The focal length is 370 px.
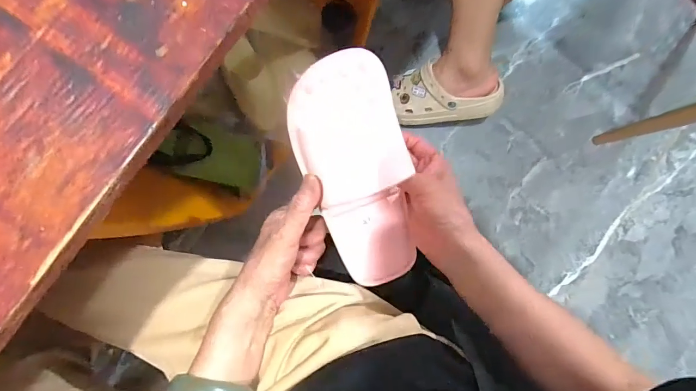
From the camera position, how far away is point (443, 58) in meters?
0.694

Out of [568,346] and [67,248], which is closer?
[67,248]

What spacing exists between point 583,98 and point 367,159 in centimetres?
80.9

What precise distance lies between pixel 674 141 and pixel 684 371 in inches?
21.71

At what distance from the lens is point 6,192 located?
0.566 ft

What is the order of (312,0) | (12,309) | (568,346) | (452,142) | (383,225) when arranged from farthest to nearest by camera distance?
(452,142)
(312,0)
(383,225)
(568,346)
(12,309)

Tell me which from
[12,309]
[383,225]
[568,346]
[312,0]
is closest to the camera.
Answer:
[12,309]

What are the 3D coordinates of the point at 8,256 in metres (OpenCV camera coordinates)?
(-0.160, 0.029, 0.172)

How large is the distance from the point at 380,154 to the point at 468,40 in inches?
17.77

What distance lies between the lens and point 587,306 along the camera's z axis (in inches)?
33.97

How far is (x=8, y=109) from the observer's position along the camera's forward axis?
0.568ft

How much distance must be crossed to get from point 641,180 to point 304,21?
2.892ft

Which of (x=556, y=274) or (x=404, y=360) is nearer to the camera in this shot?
(x=404, y=360)

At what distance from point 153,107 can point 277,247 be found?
0.160 meters

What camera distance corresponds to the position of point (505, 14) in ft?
2.816

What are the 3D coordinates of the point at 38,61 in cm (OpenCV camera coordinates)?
(-14.9, -6.4, 17.6)

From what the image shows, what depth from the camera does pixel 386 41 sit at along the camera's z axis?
91.7 centimetres

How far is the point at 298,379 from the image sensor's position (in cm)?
30.8

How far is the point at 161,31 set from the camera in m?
0.179

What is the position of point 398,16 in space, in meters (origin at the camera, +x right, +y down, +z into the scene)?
(0.122, -0.431, 0.879)

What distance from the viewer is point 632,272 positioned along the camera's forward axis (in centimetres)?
86.2

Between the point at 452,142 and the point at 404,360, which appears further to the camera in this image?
the point at 452,142

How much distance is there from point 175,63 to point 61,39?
0.055m
